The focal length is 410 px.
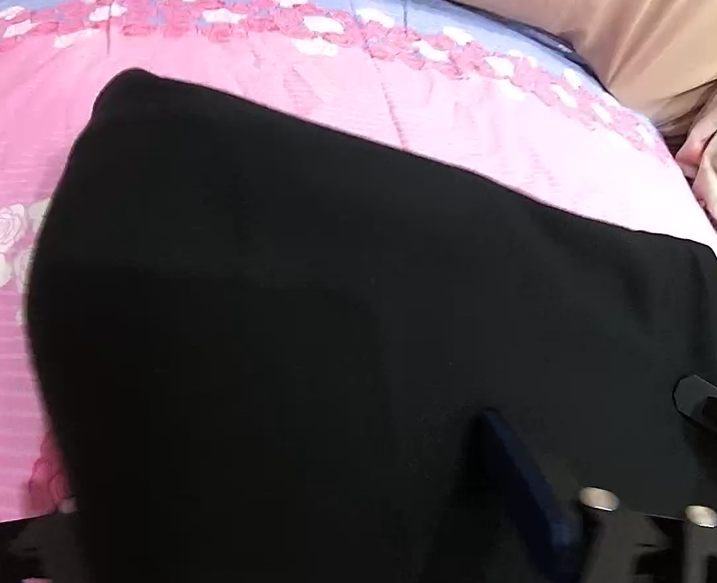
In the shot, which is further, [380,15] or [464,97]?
[380,15]

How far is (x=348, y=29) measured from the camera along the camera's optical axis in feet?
1.030

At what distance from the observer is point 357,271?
12.3cm

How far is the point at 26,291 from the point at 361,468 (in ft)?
0.429

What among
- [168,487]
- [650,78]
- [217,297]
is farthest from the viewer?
[650,78]

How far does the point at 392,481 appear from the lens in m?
0.097

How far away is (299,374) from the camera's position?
0.342 ft

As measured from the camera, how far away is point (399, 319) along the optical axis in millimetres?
120

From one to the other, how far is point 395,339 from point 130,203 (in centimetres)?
9.6

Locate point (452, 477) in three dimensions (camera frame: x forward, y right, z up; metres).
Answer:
(0.102, 0.026, -0.051)

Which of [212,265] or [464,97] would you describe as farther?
[464,97]

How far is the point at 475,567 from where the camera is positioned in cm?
9.0

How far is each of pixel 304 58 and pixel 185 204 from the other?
19.5cm

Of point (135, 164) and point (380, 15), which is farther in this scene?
point (380, 15)

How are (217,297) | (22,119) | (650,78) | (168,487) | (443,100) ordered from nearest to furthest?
(168,487)
(217,297)
(22,119)
(443,100)
(650,78)

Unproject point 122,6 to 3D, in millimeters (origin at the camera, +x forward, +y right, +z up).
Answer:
(248, -202, 254)

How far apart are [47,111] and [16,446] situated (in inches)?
7.12

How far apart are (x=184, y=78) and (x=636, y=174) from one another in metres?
0.446

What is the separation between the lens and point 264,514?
85mm

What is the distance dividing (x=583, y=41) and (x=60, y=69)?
2.005 ft

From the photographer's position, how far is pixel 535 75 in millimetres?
396

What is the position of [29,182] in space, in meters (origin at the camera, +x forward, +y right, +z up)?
(0.136, -0.148, 0.052)

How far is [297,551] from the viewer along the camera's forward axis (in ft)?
0.271
